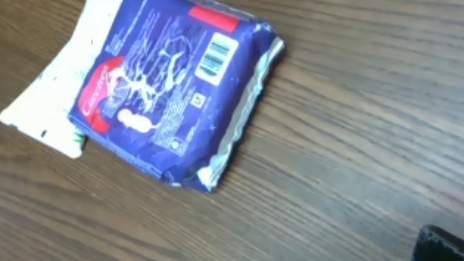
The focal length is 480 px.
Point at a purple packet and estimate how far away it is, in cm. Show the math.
Location: (168, 78)
Edges: (134, 165), (214, 1)
Size in pixels = √((214 − 134)² + (165 − 1)²) = 182 px
Real size ≈ 13.1 cm
Distance = focal length × real size / size in pixels = 480 × 13.1 / 182 = 34.5 cm
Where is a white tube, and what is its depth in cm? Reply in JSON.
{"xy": [78, 47], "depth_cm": 41.6}
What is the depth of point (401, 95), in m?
0.321
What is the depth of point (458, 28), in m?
0.313
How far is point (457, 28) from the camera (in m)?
0.314
